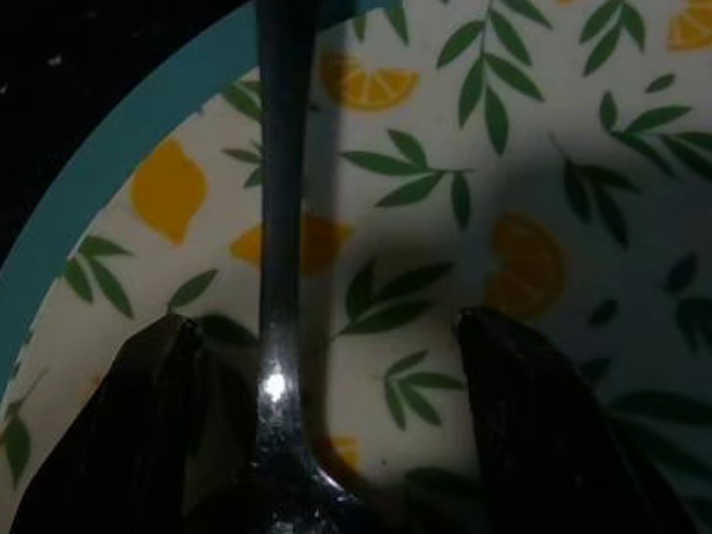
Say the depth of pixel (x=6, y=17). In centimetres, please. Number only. 14.5
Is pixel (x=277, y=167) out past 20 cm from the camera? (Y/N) N.
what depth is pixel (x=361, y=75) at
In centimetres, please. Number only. 12.9
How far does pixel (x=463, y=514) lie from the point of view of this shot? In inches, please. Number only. 4.1
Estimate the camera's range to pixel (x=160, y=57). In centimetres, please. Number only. 13.7
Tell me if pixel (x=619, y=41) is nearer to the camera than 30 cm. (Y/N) Y.
